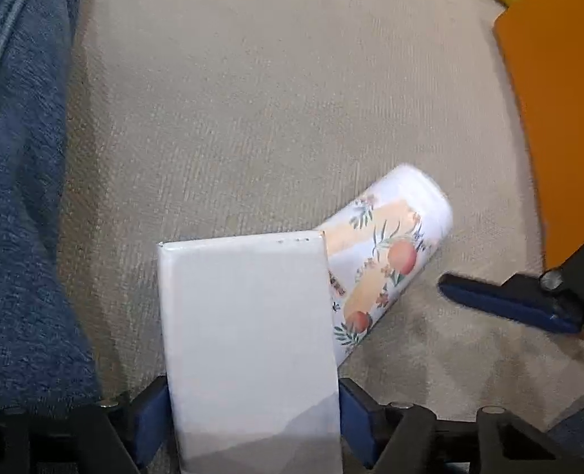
(1) Compare the depth of point column 454, row 64 and point column 294, row 154; which is closer to the camera?
Solution: point column 294, row 154
(2) Depth to point column 435, row 80, please. [millimeters]
Solution: about 276 mm
(3) Camera-to-point column 383, row 307 range (millimeters)?
Solution: about 174 mm
(4) Say the depth of point column 160, row 188. [millimeters]
Solution: about 182 mm
(5) Depth reading at point column 246, row 6 (millimeters)?
Solution: about 243 mm
(6) what is distance of point column 149, row 202 to the camera
[millimeters]
Solution: about 178 mm
